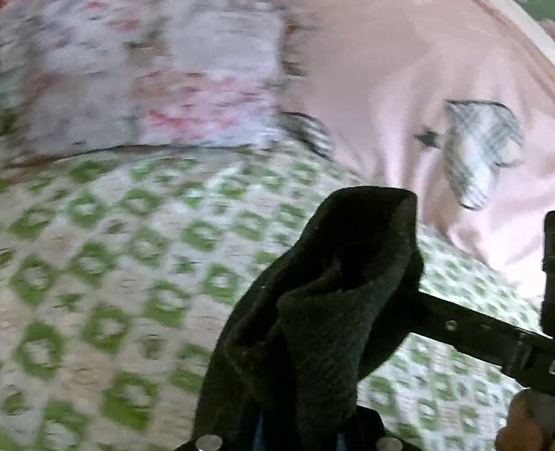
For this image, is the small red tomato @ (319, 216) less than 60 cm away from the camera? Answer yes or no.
No small red tomato in this image.
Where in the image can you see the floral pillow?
(138, 59)
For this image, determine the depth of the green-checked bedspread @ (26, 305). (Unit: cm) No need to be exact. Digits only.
22
